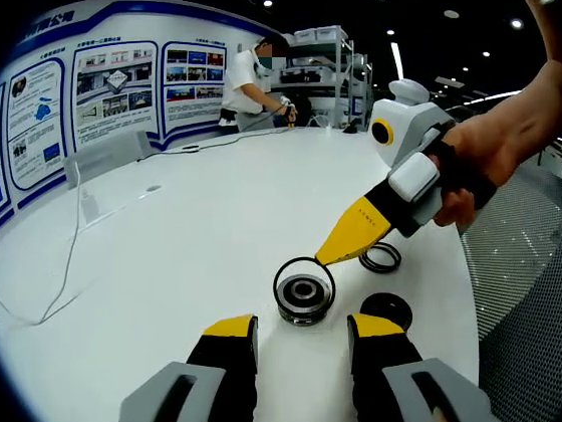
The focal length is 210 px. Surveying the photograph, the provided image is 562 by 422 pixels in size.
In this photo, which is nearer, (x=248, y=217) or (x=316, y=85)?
(x=248, y=217)

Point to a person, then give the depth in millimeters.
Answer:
(244, 81), 1248 millimeters

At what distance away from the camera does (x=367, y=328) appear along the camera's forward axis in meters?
0.083

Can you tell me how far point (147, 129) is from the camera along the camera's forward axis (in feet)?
5.799

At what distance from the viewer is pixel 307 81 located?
2196mm

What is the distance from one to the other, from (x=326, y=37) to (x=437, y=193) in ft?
8.812

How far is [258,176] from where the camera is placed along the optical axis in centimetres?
47.3

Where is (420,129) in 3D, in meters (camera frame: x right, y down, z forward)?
(0.113, -0.069, 0.138)

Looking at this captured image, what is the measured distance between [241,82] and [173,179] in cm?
108.9

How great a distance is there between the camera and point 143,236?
26.1 cm

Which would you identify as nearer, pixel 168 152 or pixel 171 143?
pixel 168 152

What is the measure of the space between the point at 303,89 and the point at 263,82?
3.924ft

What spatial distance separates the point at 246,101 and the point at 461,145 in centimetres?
155.3

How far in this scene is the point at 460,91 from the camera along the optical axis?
381.6cm

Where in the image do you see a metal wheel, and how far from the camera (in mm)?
(305, 295), 148 mm

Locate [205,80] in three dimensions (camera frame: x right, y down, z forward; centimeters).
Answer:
(-96.4, -159.0, 214.6)

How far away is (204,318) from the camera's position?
0.152 meters

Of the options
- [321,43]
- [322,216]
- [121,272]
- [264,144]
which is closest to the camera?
[121,272]

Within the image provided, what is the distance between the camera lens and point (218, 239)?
0.255m

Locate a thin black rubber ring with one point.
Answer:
(286, 268)
